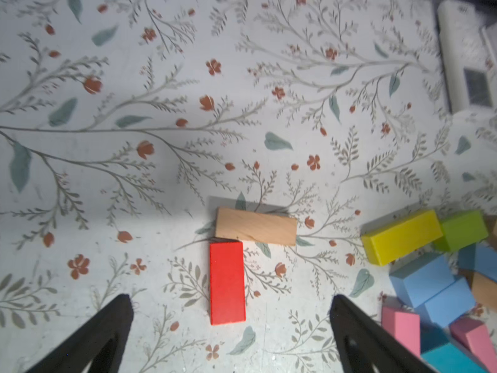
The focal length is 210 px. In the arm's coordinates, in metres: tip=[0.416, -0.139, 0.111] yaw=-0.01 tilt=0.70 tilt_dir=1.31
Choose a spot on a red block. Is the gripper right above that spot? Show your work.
Red block: pixel (227, 282)
Where the gripper would land: (210, 271)
Gap right in the picture ≈ 0.014 m
Gap up in the picture ≈ -0.009 m
Picture right, in the arm's axes = (cos(yaw), sin(yaw)) = (cos(-0.01), sin(-0.01)) = (1.000, -0.010)
Picture up, in the arm's axes = (-sin(yaw), cos(yaw)) = (0.010, 1.000)
Move = gap right × picture right + gap up × picture up = 0.014 × (1.000, -0.010) + (-0.009) × (0.010, 1.000) = (0.014, -0.009) m
Target = tip + move = (0.416, -0.139) + (0.014, -0.009) = (0.430, -0.148) m
Length of the move = √(0.014² + (-0.009)²) = 0.017 m
Lined up (within 0.02 m)? 0.017 < 0.02, so yes
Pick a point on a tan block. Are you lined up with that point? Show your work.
Tan block: pixel (256, 230)
Where the gripper would land: (210, 271)
Gap right in the picture ≈ 0.041 m
Gap up in the picture ≈ 0.030 m
Picture right, in the arm's axes = (cos(yaw), sin(yaw)) = (cos(-0.01), sin(-0.01)) = (1.000, -0.010)
Picture up, in the arm's axes = (-sin(yaw), cos(yaw)) = (0.010, 1.000)
Move = gap right × picture right + gap up × picture up = 0.041 × (1.000, -0.010) + 0.030 × (0.010, 1.000) = (0.041, 0.030) m
Target = tip + move = (0.416, -0.139) + (0.041, 0.030) = (0.457, -0.109) m
Length of the move = √(0.041² + 0.030²) = 0.051 m
Lined up (within 0.02 m)? 0.051 ≥ 0.02, so no
